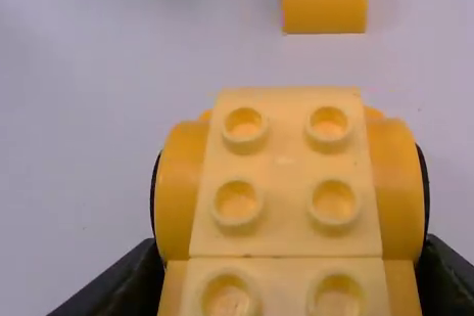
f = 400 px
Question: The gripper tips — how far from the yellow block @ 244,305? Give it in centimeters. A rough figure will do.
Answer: Distance is 3cm.

